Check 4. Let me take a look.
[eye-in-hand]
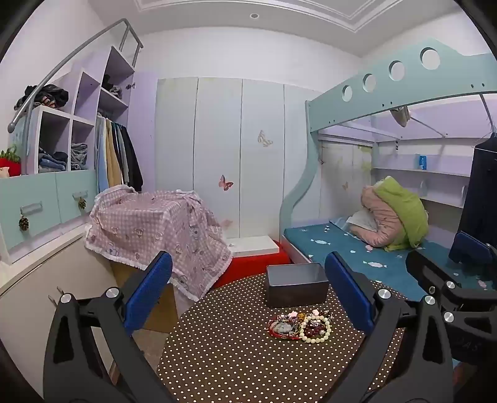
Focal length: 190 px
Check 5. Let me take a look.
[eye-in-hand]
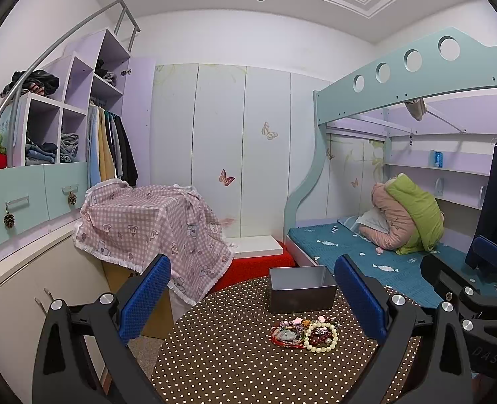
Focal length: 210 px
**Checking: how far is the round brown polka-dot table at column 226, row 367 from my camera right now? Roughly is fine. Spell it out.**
twenty-five centimetres

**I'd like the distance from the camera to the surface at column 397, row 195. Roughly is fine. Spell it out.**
one hundred twenty-one centimetres

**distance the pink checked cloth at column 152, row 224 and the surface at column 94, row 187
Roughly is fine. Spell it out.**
forty-four centimetres

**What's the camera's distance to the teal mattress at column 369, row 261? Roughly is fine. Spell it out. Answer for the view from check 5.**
one hundred ten centimetres

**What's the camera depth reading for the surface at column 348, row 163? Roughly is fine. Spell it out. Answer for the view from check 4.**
one hundred seventy-nine centimetres

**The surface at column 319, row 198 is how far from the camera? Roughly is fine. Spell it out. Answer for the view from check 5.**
one hundred seventy-seven centimetres

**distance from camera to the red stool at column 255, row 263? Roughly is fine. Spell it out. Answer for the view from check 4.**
one hundred thirty-nine centimetres

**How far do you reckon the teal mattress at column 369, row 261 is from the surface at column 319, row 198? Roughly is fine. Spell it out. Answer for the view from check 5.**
seventy-nine centimetres

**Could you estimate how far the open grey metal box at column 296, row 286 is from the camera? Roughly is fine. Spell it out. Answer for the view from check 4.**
thirty-seven centimetres

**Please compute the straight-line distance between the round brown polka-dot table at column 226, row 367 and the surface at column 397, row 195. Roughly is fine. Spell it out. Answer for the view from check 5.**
one hundred fifty-two centimetres

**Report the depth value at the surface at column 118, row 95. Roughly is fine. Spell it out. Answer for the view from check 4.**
one hundred twelve centimetres

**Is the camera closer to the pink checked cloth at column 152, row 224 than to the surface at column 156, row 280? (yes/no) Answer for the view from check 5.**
no

